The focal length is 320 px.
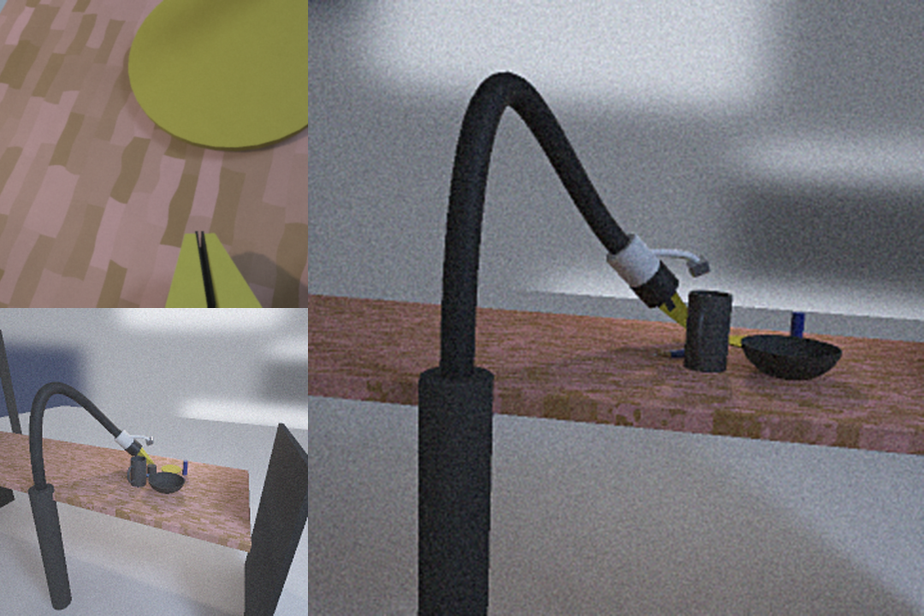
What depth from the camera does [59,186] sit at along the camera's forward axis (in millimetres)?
145

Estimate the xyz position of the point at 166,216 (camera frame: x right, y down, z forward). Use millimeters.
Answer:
(5, 25, 127)

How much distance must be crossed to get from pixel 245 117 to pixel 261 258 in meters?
0.06

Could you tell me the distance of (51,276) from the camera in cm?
12.9

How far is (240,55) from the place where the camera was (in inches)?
5.63

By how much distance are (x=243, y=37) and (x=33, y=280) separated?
0.14 meters

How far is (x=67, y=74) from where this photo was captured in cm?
17.0

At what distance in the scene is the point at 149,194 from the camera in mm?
132

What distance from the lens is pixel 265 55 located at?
14.0cm

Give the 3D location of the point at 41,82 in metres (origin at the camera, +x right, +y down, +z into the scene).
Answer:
(-0.059, -0.037, 0.172)

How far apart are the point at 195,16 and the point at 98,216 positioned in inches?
4.20

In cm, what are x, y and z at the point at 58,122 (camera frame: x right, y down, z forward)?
(-4.6, -1.5, 15.9)

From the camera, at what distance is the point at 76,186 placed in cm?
14.3

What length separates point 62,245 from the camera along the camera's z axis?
133mm

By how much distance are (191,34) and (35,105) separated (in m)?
0.09

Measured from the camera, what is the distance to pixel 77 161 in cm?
14.7

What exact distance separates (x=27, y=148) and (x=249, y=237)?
0.11m
